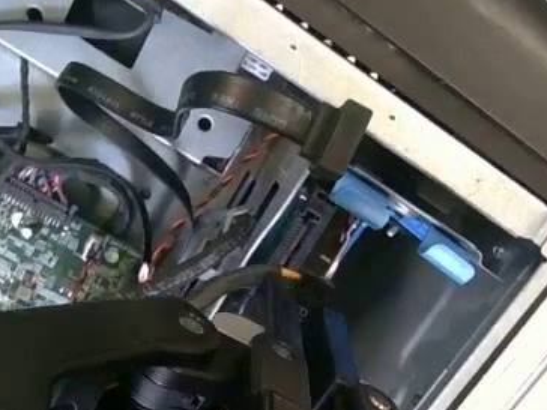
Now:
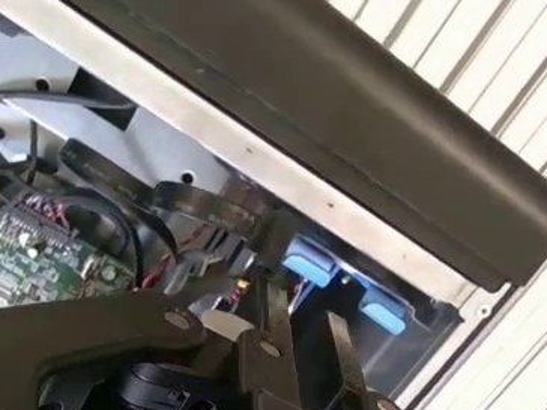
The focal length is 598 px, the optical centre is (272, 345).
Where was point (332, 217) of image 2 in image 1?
[394, 132]
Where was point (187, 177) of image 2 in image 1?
[205, 119]
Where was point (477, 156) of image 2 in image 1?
out of view
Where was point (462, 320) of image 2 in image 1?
[544, 260]
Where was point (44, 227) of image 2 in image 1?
[39, 204]
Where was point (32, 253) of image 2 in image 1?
[26, 233]
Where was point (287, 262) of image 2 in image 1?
[337, 197]
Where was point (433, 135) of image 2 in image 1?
[514, 27]
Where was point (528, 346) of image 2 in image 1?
out of view
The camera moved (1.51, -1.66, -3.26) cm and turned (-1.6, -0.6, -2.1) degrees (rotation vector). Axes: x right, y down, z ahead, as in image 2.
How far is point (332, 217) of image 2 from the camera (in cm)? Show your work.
In image 1: (394, 132)
Lens distortion: small
Corrected for the turn = (394, 132) rotated by (1.6, 0.6, 2.1) degrees = (410, 117)
Disparity in y = 117 - 217 = -100 px
Pixels from centre = 117 - 345 = -228 px
Depth = (focal length · move down - pixels from centre · move ahead) / disparity = (598 · (-1.66) - (-228) · (-3.26)) / (-100) = (-992.68 - 743.28) / (-100) = -1735.96 / (-100) = 17.4 cm
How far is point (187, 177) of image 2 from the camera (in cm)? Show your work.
In image 1: (205, 119)
Lens distortion: small
Corrected for the turn = (205, 119) rotated by (1.6, 0.6, 2.1) degrees = (219, 98)
Disparity in y = 98 - 177 = -79 px
Pixels from centre = 98 - 345 = -247 px
Depth = (focal length · move down - pixels from centre · move ahead) / disparity = (598 · (-1.66) - (-247) · (-3.26)) / (-79) = (-992.68 - 805.22) / (-79) = -1797.9 / (-79) = 22.8 cm
